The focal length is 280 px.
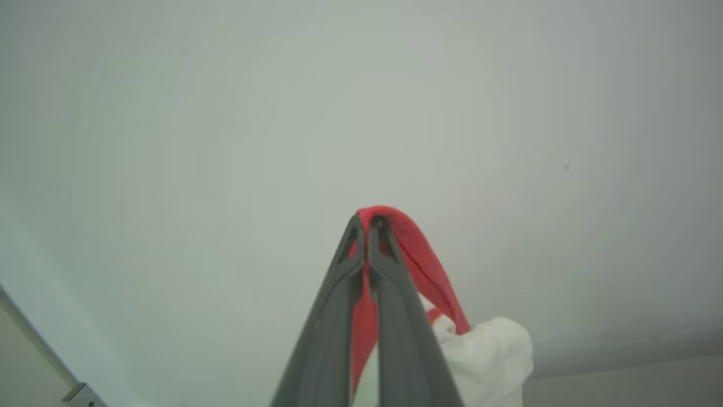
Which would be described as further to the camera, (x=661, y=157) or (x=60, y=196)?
(x=60, y=196)

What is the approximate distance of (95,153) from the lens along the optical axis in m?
0.44

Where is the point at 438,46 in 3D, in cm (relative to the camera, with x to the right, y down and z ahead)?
(9.5, -21.4, 33.7)

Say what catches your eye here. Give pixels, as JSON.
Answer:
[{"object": "garment", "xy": [421, 265]}]

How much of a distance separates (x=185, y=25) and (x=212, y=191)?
23.9cm

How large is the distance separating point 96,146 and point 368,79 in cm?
47.2

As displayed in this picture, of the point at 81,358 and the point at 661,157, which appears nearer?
the point at 661,157

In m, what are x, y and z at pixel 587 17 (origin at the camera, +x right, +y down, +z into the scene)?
(0.268, -0.237, 0.306)

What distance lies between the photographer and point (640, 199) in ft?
1.18

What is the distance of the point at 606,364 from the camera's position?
0.44 meters

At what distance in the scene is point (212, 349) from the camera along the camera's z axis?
0.54m

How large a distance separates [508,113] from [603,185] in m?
0.17

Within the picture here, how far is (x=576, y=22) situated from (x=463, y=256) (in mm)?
329

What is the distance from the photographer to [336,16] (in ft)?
1.12

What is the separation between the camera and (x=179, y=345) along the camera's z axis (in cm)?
54.2

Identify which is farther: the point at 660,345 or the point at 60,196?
the point at 60,196

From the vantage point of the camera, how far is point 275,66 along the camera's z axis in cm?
36.9

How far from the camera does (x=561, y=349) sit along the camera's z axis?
17.45 inches
